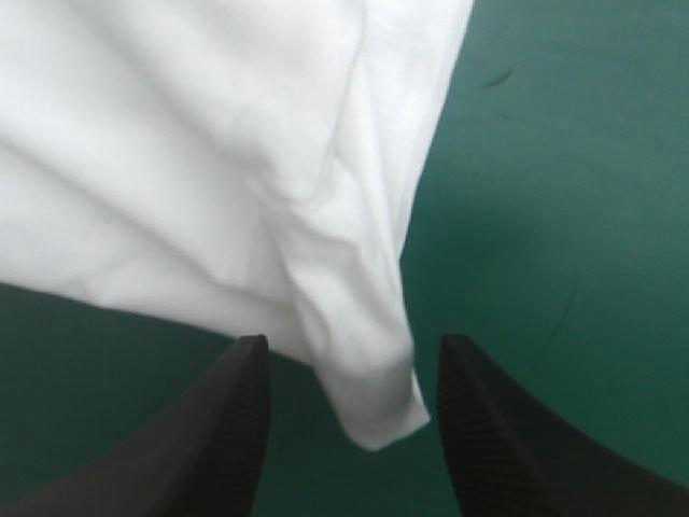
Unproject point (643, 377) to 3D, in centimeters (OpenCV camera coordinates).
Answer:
(8.9, 4.3, 16.0)

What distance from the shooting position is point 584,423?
0.542ft

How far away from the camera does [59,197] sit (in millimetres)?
150

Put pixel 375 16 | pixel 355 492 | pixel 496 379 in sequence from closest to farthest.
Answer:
pixel 496 379 < pixel 375 16 < pixel 355 492

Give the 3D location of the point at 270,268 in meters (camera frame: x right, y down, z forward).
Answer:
(-0.020, 0.010, 0.149)

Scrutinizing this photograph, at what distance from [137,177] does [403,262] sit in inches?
3.08

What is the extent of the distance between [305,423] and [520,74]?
0.122 metres

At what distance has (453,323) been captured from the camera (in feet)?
0.524

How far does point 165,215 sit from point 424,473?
0.114 metres

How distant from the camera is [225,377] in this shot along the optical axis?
9.7 centimetres

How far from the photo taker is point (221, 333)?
0.530 ft

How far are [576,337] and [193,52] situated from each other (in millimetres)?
133

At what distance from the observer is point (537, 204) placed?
0.491 feet

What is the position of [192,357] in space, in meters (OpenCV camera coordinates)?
(-0.047, 0.039, 0.167)

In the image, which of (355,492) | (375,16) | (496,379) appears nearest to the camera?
(496,379)

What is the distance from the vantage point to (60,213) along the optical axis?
15.1 centimetres

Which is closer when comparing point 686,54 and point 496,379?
point 496,379

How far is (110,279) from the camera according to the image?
155 millimetres

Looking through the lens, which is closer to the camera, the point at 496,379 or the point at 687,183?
the point at 496,379

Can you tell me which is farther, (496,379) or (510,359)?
(510,359)

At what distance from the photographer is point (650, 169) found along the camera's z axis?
14.6 cm

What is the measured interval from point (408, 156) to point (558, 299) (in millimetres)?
61
